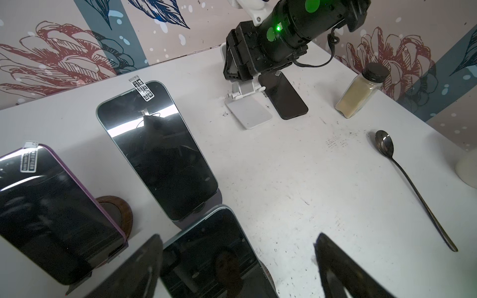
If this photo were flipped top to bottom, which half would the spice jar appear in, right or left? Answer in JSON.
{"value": "right"}

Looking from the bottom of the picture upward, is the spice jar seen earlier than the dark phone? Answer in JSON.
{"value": "no"}

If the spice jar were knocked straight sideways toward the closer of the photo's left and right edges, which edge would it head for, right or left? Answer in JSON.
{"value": "right"}

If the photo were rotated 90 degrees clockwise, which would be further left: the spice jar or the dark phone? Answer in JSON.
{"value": "the dark phone"}

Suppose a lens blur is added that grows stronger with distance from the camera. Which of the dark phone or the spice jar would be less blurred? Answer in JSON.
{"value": "the dark phone"}

